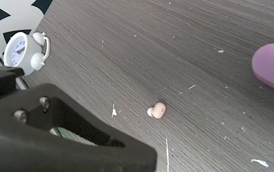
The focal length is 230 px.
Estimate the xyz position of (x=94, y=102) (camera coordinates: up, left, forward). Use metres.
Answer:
(-0.027, 0.079, 0.406)

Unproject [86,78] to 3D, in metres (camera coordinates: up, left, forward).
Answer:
(0.012, 0.098, 0.428)

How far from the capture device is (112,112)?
1.254ft

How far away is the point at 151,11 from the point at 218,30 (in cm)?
11.6

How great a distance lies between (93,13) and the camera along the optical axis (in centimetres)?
46.6

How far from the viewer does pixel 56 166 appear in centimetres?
8.7

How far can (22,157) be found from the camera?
8.3 cm

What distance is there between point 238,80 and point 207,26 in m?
0.086

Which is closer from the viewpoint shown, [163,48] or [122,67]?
[163,48]

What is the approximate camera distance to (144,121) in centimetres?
35.2

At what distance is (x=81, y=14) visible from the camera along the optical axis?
482mm

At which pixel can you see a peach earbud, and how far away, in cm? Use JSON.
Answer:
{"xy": [157, 111], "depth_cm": 33.3}

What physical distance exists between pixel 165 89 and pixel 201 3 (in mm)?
132

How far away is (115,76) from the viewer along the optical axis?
399mm

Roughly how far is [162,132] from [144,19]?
0.598 feet

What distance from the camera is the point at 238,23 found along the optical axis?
1.075ft

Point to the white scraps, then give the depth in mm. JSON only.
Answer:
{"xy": [260, 162], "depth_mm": 277}

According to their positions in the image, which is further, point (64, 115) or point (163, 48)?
point (163, 48)

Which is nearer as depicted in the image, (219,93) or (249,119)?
(249,119)
